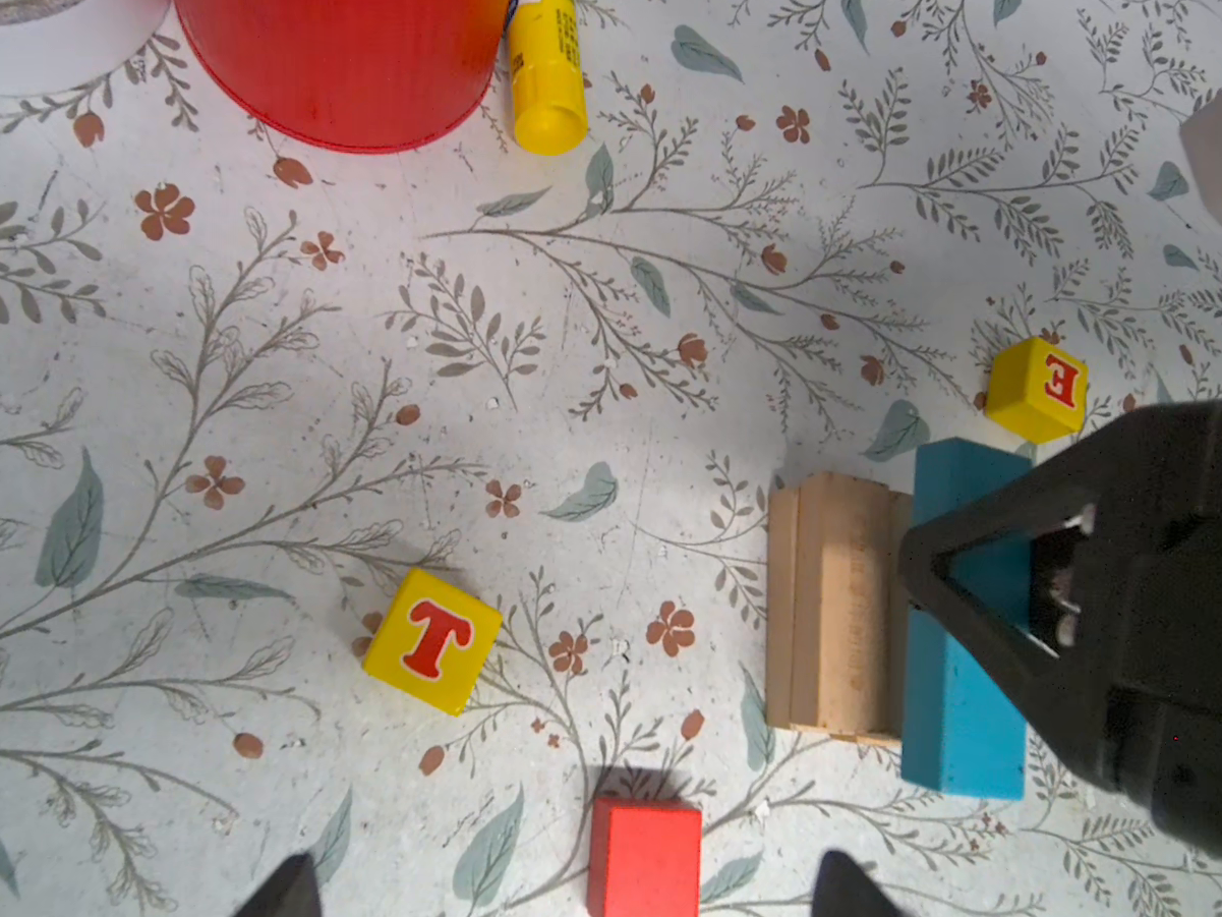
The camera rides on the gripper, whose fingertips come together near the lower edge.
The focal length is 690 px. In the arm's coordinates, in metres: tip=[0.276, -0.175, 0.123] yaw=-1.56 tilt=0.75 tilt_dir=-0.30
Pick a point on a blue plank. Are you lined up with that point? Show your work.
Blue plank: pixel (961, 720)
Spot straight below the gripper: (452, 785)
Error right in the image ~ 0.124 m
Error up in the image ~ 0.017 m
Image right, in the arm's axes = (cos(yaw), sin(yaw)) = (cos(-1.56), sin(-1.56)) = (0.011, -1.000)
Image up, in the arm's axes = (-sin(yaw), cos(yaw)) = (1.000, 0.011)
Move = error right * image right + error up * image up = 0.124 * (0.011, -1.000) + 0.017 * (1.000, 0.011) = (0.018, -0.124) m
Goal = tip + move = (0.276, -0.175) + (0.018, -0.124) = (0.294, -0.299) m
Distance to move = sqrt(0.018**2 + (-0.124)**2) = 0.125 m
Lined up (within 0.02 m)? 0.125 >= 0.02, so no
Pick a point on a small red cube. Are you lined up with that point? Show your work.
Small red cube: pixel (641, 835)
Spot straight below the gripper: (452, 785)
Error right in the image ~ 0.053 m
Error up in the image ~ -0.013 m
Image right, in the arm's axes = (cos(yaw), sin(yaw)) = (cos(-1.56), sin(-1.56)) = (0.011, -1.000)
Image up, in the arm's axes = (-sin(yaw), cos(yaw)) = (1.000, 0.011)
Move = error right * image right + error up * image up = 0.053 * (0.011, -1.000) + (-0.013) * (1.000, 0.011) = (-0.012, -0.053) m
Goal = tip + move = (0.276, -0.175) + (-0.012, -0.053) = (0.264, -0.228) m
Distance to move = sqrt((-0.012)**2 + (-0.053)**2) = 0.054 m
Lined up (within 0.02 m)? 0.054 >= 0.02, so no
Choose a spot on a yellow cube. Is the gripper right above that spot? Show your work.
Yellow cube: pixel (438, 631)
Spot straight below the gripper: (452, 785)
Error right in the image ~ -0.008 m
Error up in the image ~ 0.040 m
Image right, in the arm's axes = (cos(yaw), sin(yaw)) = (cos(-1.56), sin(-1.56)) = (0.011, -1.000)
Image up, in the arm's axes = (-sin(yaw), cos(yaw)) = (1.000, 0.011)
Move = error right * image right + error up * image up = -0.008 * (0.011, -1.000) + 0.040 * (1.000, 0.011) = (0.040, 0.008) m
Goal = tip + move = (0.276, -0.175) + (0.040, 0.008) = (0.316, -0.167) m
Distance to move = sqrt(0.040**2 + 0.008**2) = 0.041 m
Lined up (within 0.02 m)? 0.041 >= 0.02, so no
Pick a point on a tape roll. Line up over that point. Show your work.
Tape roll: pixel (24, 46)
Spot straight below the gripper: (452, 785)
Error right in the image ~ -0.125 m
Error up in the image ~ 0.187 m
Image right, in the arm's axes = (cos(yaw), sin(yaw)) = (cos(-1.56), sin(-1.56)) = (0.011, -1.000)
Image up, in the arm's axes = (-sin(yaw), cos(yaw)) = (1.000, 0.011)
Move = error right * image right + error up * image up = -0.125 * (0.011, -1.000) + 0.187 * (1.000, 0.011) = (0.186, 0.127) m
Goal = tip + move = (0.276, -0.175) + (0.186, 0.127) = (0.462, -0.048) m
Distance to move = sqrt(0.186**2 + 0.127**2) = 0.225 m
Lined up before moving (within 0.02 m)? 0.225 >= 0.02, so no
